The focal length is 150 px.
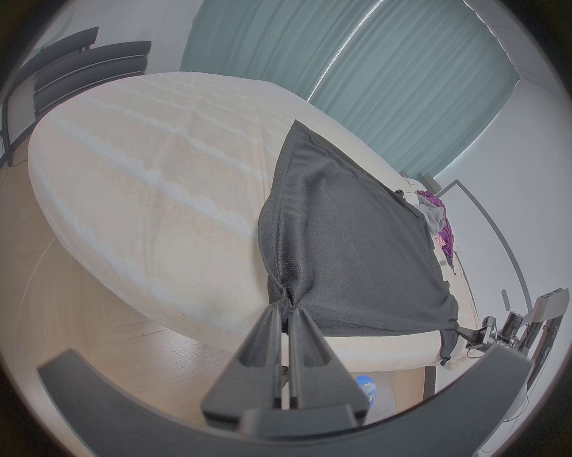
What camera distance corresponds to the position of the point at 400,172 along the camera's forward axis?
155.0 centimetres

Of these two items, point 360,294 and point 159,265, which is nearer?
point 159,265

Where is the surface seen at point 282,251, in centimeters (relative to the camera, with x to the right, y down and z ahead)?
(-0.2, 1.9, 12.7)

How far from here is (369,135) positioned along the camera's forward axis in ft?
4.42

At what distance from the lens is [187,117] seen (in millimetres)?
177

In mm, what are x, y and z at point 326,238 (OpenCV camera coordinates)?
(46, 11, 170)

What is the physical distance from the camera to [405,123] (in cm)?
113.4

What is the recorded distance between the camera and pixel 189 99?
21.5 cm

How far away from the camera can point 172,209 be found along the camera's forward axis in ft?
0.35

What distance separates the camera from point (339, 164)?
314 mm

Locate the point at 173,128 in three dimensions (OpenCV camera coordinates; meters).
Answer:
(-0.146, -0.130, 0.151)

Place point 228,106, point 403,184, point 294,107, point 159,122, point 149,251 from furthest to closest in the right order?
point 403,184 > point 294,107 > point 228,106 > point 159,122 > point 149,251

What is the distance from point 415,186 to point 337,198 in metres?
1.49

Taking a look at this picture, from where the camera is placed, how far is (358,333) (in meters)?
0.13

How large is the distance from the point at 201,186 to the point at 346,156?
36.6 cm

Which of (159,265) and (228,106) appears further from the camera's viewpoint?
(228,106)

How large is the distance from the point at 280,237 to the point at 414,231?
439mm

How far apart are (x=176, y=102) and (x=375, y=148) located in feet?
6.01

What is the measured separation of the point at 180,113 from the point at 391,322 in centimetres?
41.9

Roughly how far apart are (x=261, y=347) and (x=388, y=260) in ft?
0.77

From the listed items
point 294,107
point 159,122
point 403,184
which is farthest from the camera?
point 403,184

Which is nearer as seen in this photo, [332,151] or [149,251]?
[149,251]

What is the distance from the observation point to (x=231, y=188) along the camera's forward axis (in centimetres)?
14.9
